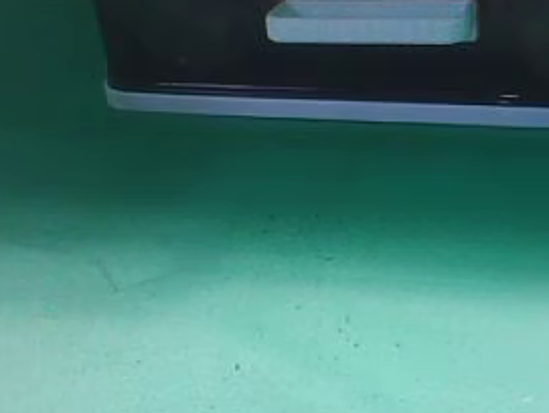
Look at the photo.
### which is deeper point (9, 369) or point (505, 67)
point (505, 67)

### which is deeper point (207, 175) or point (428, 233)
point (207, 175)

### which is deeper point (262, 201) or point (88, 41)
point (88, 41)

